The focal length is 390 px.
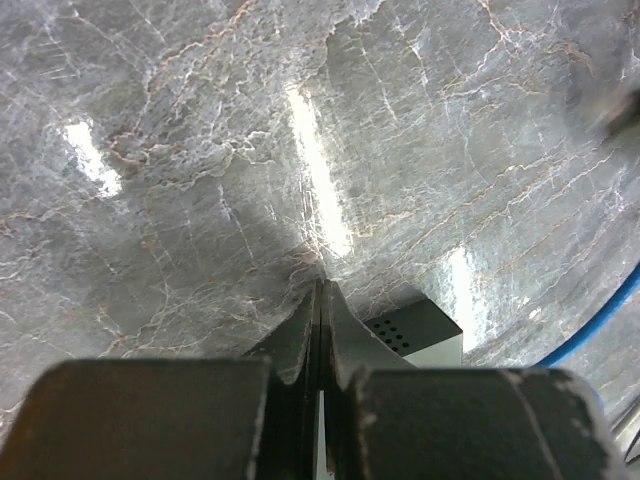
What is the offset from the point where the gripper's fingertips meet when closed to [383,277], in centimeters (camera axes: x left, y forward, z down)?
(-2.6, 1.3, -0.4)

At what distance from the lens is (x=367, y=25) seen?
0.380ft

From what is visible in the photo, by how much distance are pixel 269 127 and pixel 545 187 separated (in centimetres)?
12.8

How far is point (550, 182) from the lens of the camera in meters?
0.173

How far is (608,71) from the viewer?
157 millimetres

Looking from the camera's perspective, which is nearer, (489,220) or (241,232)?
(241,232)

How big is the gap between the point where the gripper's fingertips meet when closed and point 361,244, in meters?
0.023

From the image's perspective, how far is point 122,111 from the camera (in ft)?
0.338

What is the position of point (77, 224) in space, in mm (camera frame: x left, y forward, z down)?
(71, 111, -5)

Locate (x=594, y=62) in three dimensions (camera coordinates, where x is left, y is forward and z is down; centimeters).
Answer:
(-10.6, 15.2, -7.0)

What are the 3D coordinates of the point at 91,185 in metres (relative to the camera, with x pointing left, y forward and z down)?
(0.065, 0.108, -0.016)

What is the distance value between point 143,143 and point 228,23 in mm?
40

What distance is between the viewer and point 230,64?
0.352 ft

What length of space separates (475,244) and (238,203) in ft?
0.348

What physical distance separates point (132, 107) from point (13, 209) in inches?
1.66

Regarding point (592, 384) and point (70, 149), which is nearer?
point (70, 149)

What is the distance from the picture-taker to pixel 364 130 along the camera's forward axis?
0.427 feet

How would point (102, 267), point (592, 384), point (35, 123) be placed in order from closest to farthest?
1. point (35, 123)
2. point (102, 267)
3. point (592, 384)

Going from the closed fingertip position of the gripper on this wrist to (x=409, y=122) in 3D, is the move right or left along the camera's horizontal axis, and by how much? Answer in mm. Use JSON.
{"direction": "right", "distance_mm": 31}

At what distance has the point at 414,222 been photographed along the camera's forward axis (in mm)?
155

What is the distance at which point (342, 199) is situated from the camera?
0.139 meters

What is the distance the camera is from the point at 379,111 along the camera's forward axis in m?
0.129

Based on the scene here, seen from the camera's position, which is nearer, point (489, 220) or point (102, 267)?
point (102, 267)

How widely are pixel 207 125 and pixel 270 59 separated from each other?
0.085ft

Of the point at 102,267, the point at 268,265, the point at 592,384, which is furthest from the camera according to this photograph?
the point at 592,384

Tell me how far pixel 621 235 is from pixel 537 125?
10.3 centimetres

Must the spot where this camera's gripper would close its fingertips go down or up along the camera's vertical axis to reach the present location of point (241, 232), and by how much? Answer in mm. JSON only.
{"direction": "up", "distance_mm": 22}
